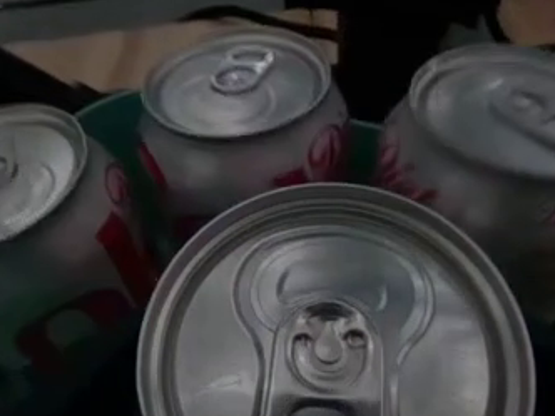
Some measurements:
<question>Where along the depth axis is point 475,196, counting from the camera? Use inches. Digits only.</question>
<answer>4.8</answer>
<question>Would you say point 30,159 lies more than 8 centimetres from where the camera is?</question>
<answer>yes</answer>
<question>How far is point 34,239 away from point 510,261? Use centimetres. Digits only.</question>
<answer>10.7</answer>
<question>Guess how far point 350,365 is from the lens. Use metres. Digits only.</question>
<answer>0.080</answer>
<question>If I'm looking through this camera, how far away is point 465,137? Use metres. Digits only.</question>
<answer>0.127</answer>
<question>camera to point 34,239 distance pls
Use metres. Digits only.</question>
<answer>0.119</answer>
